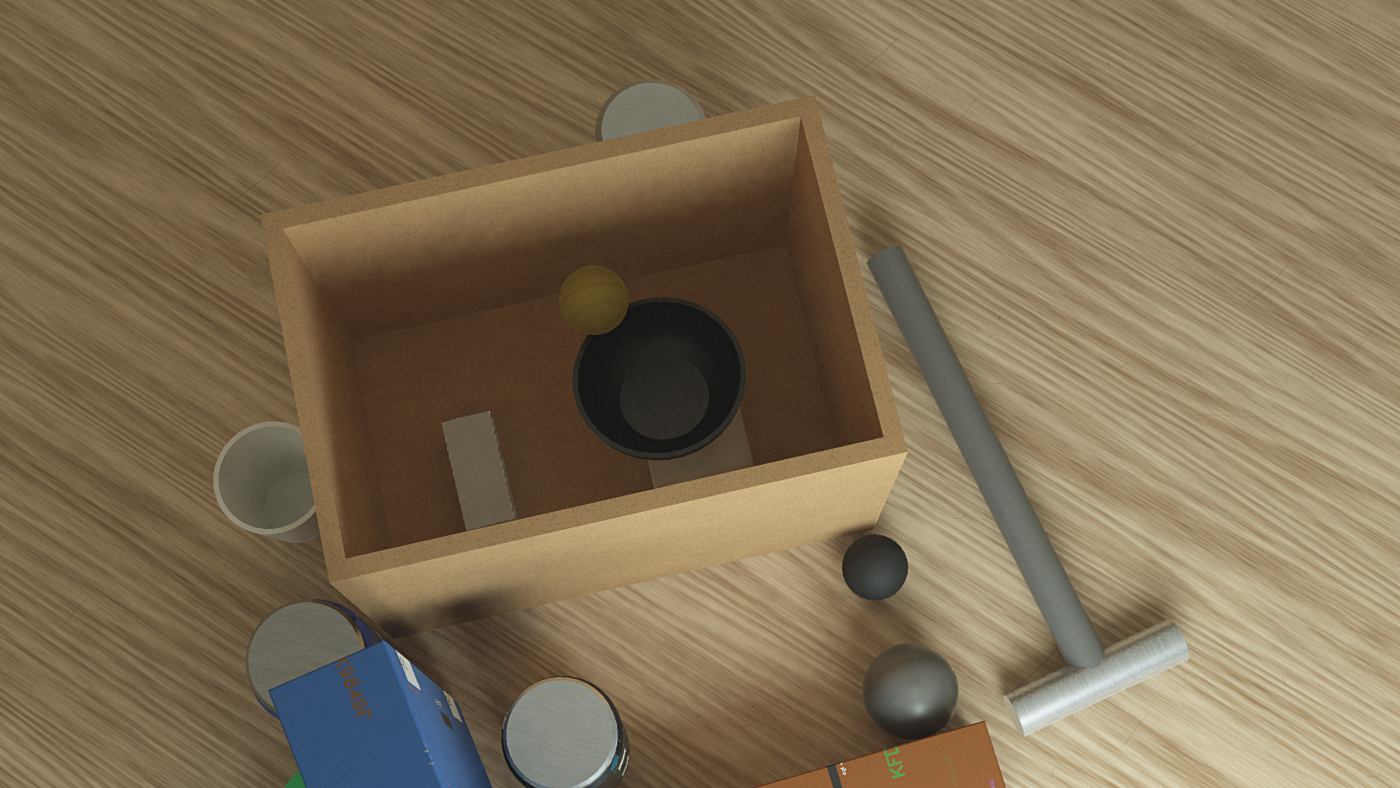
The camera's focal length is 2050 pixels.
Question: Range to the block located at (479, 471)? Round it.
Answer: 1.2 m.

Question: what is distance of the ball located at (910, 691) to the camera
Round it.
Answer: 1.2 m.

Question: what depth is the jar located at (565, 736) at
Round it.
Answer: 1.1 m.

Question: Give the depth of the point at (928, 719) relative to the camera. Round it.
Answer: 1.2 m.

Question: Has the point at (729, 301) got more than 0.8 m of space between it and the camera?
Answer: Yes.

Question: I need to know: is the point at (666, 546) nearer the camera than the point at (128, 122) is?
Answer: Yes.

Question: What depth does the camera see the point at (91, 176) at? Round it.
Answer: 1.3 m.

